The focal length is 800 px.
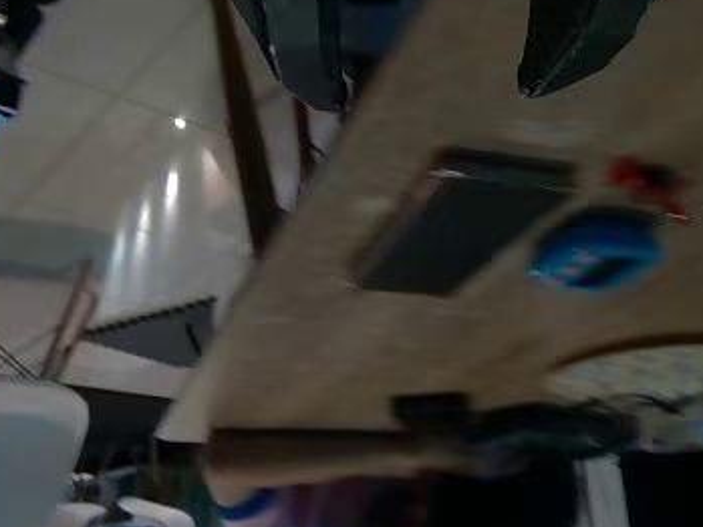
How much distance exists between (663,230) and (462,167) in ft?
0.485

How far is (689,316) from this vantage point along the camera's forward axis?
60.2 cm

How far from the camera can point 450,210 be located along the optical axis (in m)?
0.392

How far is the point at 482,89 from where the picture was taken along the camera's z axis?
1.011 feet

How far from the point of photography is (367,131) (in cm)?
33.7

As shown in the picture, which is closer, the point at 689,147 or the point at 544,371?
the point at 689,147

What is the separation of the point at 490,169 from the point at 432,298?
0.619 feet

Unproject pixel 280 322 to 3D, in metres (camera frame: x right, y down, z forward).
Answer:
(-0.048, 0.040, 0.578)

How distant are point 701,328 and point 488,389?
0.229m

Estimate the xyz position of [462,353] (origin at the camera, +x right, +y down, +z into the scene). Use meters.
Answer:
(0.092, 0.072, 0.677)

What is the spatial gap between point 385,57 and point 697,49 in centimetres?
11.3

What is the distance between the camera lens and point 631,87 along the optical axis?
309 mm

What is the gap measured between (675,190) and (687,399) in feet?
1.772

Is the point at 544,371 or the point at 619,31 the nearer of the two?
the point at 619,31

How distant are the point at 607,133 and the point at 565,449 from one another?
2.262 ft

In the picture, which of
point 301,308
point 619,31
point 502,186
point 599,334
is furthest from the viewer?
point 599,334

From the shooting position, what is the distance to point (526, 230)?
417mm

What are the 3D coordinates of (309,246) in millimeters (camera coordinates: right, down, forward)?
(-22, -10, 448)

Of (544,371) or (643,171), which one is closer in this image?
(643,171)

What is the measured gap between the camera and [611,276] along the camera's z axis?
0.454 metres

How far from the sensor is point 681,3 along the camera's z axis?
0.263m

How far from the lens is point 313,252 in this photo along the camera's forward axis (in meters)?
0.454

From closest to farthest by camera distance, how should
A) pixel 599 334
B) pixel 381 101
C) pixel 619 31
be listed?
pixel 619 31 → pixel 381 101 → pixel 599 334
